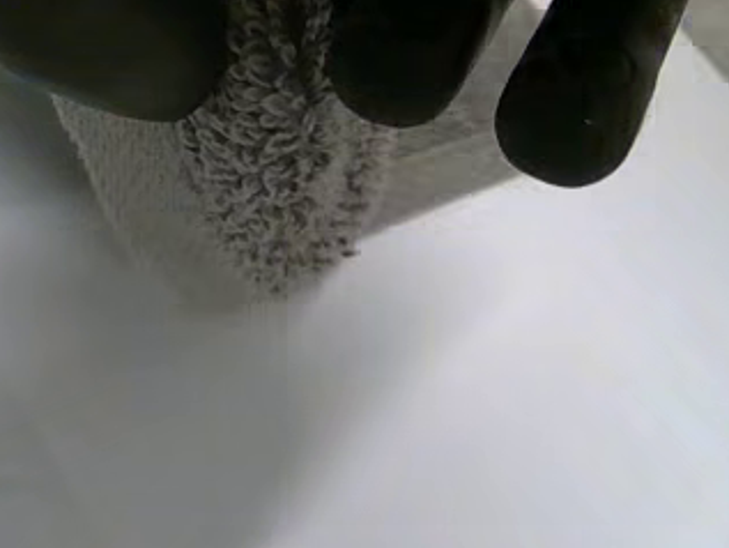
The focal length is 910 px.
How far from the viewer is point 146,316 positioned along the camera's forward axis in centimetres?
20.9

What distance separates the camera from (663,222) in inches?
16.48

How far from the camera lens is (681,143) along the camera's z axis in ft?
1.591

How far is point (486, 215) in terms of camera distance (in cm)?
32.8

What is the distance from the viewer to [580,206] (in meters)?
0.378

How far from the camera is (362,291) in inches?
10.44

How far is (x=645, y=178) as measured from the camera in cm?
43.4

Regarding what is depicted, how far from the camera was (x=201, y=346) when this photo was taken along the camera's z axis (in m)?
0.216

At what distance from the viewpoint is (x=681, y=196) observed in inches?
17.60
